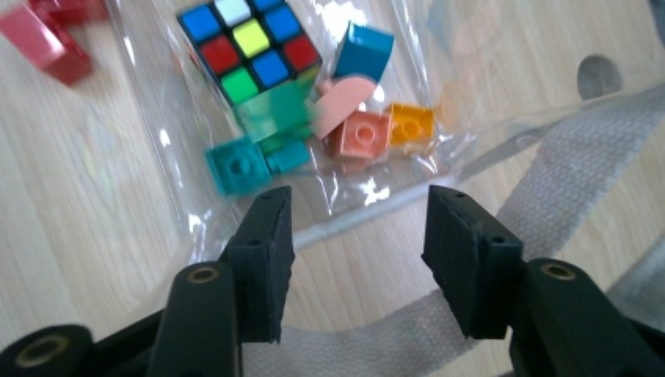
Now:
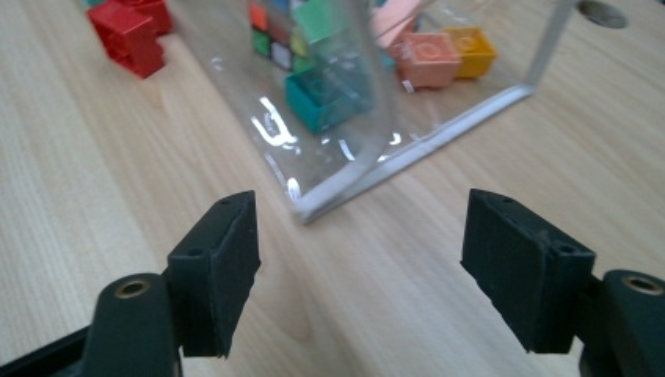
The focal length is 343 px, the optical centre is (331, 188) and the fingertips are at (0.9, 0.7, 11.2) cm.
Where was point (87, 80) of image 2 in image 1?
[10, 87]
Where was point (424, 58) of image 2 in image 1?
[353, 146]
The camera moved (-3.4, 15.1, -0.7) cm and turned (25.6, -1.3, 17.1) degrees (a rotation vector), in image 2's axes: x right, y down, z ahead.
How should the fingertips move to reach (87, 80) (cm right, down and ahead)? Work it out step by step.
In image 1: (10, 87)
Lens distortion: small
With the camera's turn undone = (10, 87) rotated by (-25.6, 1.3, -17.1) degrees = (22, 341)
Shift in y = 341 - 80 = 261 px
Pixels from centre = 341 - 188 = 153 px
Depth = (focal length * move down - pixels from centre * move ahead) / shift = (343 * 15.1 - 153 * (-0.7)) / 261 = (5179.3 - (-107.1)) / 261 = 5286.4 / 261 = 20.3 cm
Right of the camera ~ -14.7 cm
Down from the camera ~ -6.4 cm
From the fingertips = (right, down, depth) - fingertips = (-14.7, -6.4, 20.3) - (0.9, 0.7, 11.2) = (-15.6, -7.1, 9.1) cm
Is that point where the fingertips would close? no
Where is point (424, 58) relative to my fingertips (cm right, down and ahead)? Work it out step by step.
In image 1: (353, 146)
Lens distortion: small
With the camera's turn undone = (353, 146) rotated by (-25.6, 1.3, -17.1) degrees = (372, 295)
Shift in y = 295 - 58 = 237 px
Pixels from centre = 295 - 188 = 107 px
Depth = (focal length * move down - pixels from centre * move ahead) / shift = (343 * 15.1 - 107 * (-0.7)) / 237 = (5179.3 - (-74.9)) / 237 = 5254.2 / 237 = 22.2 cm
Right of the camera = (x - centre x) * depth / focal length = (424 - 331) * 22.2 / 343 = 6.0 cm
Down from the camera = (y - centre y) * depth / focal length = (58 - 188) * 22.2 / 343 = -8.4 cm
From the fingertips = (right, down, depth) - fingertips = (6.0, -8.4, 22.2) - (0.9, 0.7, 11.2) = (5.1, -9.1, 11.0) cm
Is that point where the fingertips would close? no
